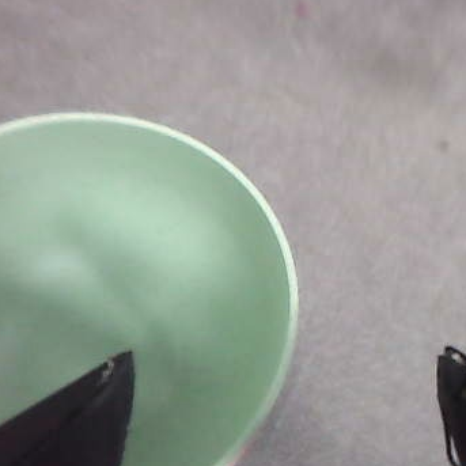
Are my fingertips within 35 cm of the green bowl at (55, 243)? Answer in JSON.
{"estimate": true}

